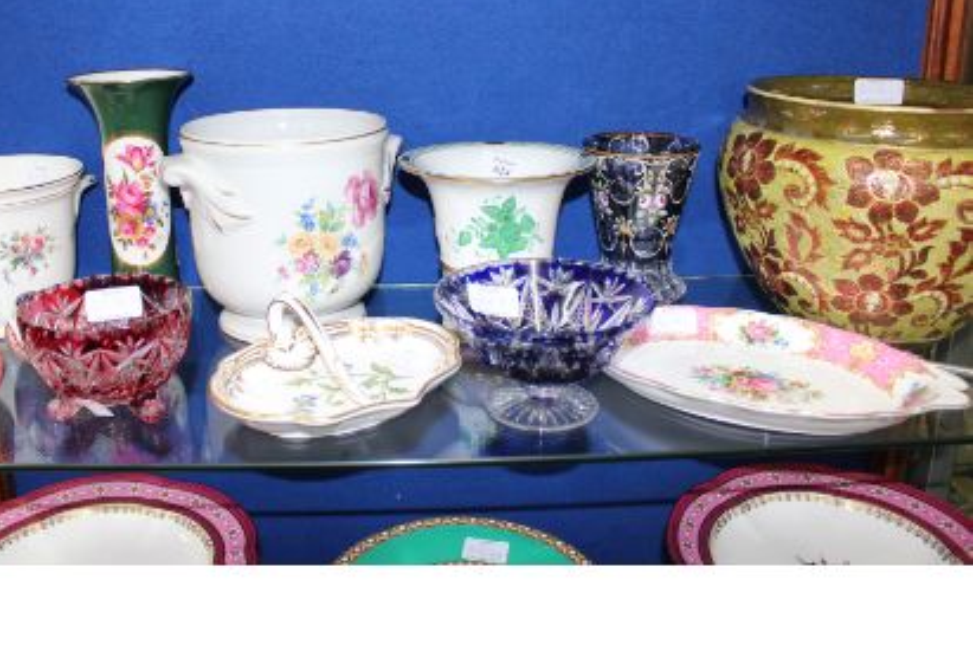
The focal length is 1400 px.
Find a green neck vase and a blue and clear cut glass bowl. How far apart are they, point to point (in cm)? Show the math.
Green neck vase: at (136, 164), depth ≈ 104.6 cm
Blue and clear cut glass bowl: at (543, 332), depth ≈ 92.1 cm
Offset in the image plane ≈ 31.3 cm
Depth offset = 104.6 - 92.1 = 12.5 cm
Straight-line distance = √(offset in the image plane² + depth offset²) = √(31.3² + 12.5²) = 33.7 cm
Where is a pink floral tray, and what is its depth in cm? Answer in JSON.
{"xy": [105, 526], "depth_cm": 112.5}
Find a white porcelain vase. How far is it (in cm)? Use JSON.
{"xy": [285, 209], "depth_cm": 96.9}
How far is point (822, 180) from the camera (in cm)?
95.9
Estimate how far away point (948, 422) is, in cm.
92.5
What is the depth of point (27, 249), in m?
1.016
